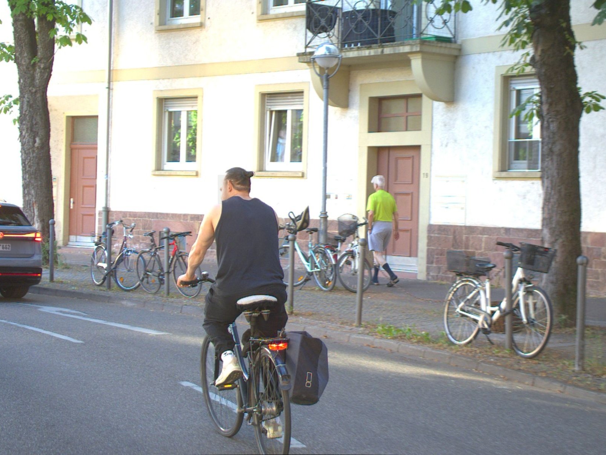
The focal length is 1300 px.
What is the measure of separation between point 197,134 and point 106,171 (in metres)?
3.48

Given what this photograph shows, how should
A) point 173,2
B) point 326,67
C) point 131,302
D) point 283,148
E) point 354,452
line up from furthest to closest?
point 173,2
point 283,148
point 326,67
point 131,302
point 354,452

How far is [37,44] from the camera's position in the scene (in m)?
24.3

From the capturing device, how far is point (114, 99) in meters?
28.5

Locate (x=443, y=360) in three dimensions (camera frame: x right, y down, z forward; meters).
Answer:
(1.42, 1.33, 13.14)

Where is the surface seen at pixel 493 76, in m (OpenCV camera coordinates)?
(3.09, -2.43, 21.08)

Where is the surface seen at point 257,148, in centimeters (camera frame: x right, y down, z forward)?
(-89, -155, 2569)

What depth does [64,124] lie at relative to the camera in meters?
29.9

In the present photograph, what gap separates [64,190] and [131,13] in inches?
207

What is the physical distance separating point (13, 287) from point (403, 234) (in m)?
6.24

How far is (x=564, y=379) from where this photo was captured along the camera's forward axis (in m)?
11.4

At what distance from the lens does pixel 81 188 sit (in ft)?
99.0

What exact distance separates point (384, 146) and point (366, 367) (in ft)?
37.2

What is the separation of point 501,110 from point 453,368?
362 inches

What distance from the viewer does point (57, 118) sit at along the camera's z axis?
24560mm

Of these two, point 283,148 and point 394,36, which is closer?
point 394,36

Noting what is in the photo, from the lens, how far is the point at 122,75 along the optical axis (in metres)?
28.3

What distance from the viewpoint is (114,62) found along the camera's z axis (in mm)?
28495

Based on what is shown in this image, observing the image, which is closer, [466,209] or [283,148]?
[466,209]

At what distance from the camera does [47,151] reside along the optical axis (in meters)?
24.5

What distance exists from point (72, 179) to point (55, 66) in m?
6.09

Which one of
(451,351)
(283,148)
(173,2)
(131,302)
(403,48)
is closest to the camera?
(451,351)

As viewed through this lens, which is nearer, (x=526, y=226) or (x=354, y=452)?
(x=354, y=452)
